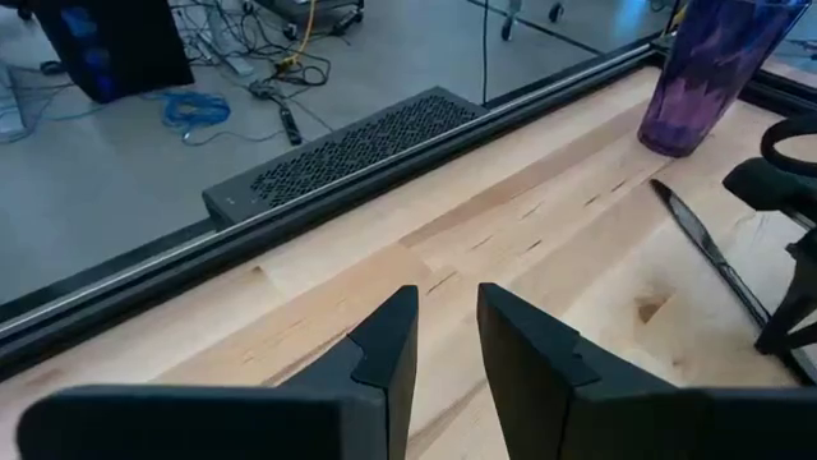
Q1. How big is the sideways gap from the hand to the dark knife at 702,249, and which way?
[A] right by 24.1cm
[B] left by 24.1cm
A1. [A] right by 24.1cm

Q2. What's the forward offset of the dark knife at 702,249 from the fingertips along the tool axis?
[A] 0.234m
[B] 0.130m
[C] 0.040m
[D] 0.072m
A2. [A] 0.234m

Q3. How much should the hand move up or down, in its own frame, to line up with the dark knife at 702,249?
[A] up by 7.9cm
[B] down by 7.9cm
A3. [B] down by 7.9cm

